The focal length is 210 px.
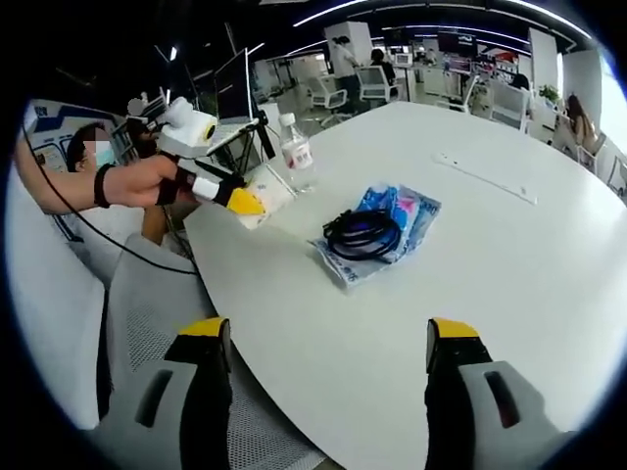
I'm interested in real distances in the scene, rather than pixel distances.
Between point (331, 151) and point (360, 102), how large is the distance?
9.266 feet

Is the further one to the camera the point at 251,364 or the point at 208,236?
the point at 208,236

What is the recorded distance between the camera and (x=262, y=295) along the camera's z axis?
296 mm

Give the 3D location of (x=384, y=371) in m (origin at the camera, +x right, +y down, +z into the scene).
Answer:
(0.069, 0.161, 0.185)

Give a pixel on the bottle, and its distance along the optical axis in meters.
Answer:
(296, 150), 0.385 meters

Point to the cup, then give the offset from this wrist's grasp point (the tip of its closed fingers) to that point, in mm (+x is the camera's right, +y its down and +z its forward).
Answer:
(266, 192), offset (-85, -103, 132)

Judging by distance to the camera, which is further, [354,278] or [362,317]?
[354,278]

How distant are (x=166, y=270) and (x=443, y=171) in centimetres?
62.0

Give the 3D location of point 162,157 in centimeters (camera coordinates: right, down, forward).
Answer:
(-20.9, -9.3, 19.6)

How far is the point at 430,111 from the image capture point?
76.0 cm

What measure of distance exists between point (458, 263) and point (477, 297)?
6.1 cm

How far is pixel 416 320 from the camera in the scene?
0.22m

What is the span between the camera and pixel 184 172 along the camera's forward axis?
0.21 meters

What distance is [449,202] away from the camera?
1.128 ft

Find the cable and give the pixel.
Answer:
(362, 233)

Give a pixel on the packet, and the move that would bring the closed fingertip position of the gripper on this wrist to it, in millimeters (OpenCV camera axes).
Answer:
(397,217), offset (103, -72, 180)

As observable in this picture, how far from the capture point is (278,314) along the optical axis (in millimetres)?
268

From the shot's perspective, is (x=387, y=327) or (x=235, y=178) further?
(x=235, y=178)

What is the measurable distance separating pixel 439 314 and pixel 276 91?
601.4 cm

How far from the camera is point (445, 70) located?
2.08 meters

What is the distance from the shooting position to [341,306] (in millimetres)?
258
